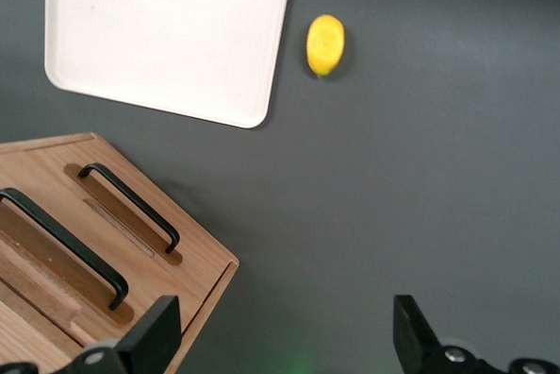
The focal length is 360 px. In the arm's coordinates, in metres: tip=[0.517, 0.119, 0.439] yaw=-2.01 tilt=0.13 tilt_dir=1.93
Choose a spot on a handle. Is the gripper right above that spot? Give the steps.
Handle: at (13, 195)
Spot straight below the gripper: (326, 148)
Gap right in the picture ≈ -0.304 m
Gap up in the picture ≈ -0.005 m
Picture right, in the arm's axes = (cos(yaw), sin(yaw)) = (cos(-2.01), sin(-2.01)) = (-0.425, -0.905)
Picture up, in the arm's axes = (-sin(yaw), cos(yaw)) = (0.905, -0.425)
Move = gap right × picture right + gap up × picture up = -0.304 × (-0.425, -0.905) + (-0.005) × (0.905, -0.425) = (0.125, 0.277) m
Target = tip + move = (0.517, 0.119) + (0.125, 0.277) = (0.642, 0.396) m
Length of the move = √(0.125² + 0.277²) = 0.304 m
Lined up (within 0.02 m)? 0.304 ≥ 0.02, so no
